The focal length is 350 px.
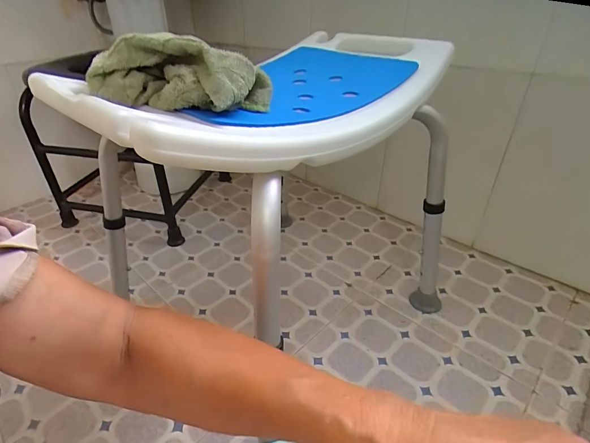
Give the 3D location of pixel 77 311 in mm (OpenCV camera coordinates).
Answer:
(-140, 58, 216)

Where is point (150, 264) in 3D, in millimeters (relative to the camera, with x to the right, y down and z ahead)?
(-336, 100, 791)

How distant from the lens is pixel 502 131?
752 millimetres

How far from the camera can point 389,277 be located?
77.2 centimetres

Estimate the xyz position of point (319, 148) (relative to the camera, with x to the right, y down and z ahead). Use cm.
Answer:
(2.1, -6.7, 32.6)

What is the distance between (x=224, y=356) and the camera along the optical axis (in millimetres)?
240

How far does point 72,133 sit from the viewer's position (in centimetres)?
75.7

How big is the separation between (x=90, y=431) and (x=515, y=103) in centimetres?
92.0

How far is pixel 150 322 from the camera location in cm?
25.7

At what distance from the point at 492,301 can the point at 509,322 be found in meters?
0.05

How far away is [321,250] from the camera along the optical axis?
84.3 centimetres

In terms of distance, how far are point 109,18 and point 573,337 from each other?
1.31 meters

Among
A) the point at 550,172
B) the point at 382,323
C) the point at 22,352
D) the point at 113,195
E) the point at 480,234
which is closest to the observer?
the point at 22,352

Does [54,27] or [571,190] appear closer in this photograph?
[571,190]

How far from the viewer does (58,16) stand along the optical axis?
97.8 centimetres

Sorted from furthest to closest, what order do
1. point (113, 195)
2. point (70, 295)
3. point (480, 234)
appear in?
point (480, 234) > point (113, 195) > point (70, 295)

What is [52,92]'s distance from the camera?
328mm

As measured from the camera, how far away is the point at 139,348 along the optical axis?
9.71 inches

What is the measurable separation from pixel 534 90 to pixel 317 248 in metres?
0.52

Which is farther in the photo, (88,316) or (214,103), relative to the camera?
(214,103)

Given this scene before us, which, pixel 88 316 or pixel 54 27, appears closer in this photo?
pixel 88 316

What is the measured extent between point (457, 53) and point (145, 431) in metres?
0.78

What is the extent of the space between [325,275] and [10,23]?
1.07m
